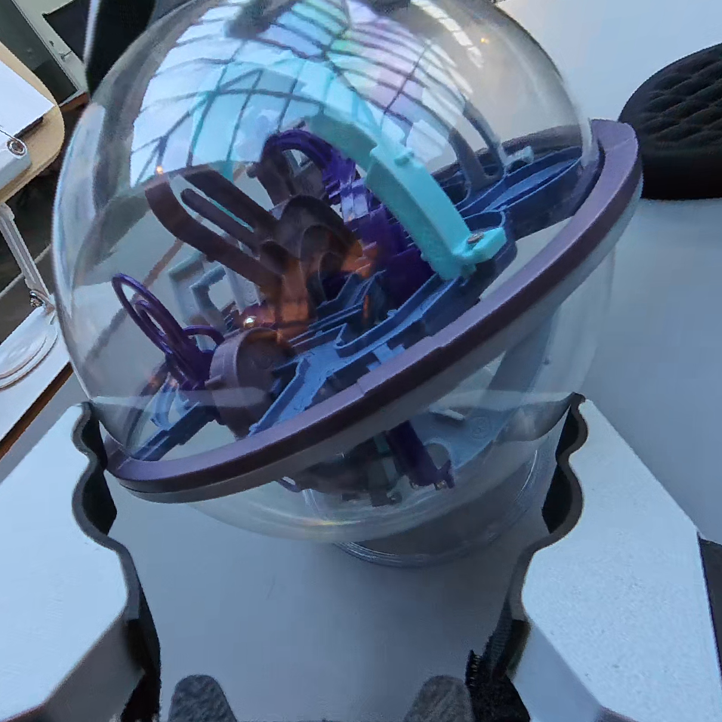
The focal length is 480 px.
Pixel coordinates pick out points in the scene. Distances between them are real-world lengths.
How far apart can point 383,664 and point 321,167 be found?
0.154 m

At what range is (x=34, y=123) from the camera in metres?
0.405

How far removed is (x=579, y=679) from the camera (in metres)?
0.058

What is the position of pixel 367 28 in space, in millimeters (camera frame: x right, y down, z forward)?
(1, -68, 112)

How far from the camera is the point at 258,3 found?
0.382 ft

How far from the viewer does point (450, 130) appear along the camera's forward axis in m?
0.105

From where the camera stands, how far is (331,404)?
8.4 centimetres

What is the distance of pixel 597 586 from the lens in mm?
71

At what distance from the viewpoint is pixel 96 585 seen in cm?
6.7

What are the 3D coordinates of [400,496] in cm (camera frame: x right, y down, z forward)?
(0.9, 3.1, 10.5)

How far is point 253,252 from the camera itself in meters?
0.099

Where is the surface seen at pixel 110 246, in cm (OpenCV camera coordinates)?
(-5.5, -2.4, 10.7)

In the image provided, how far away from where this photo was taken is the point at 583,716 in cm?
5.5
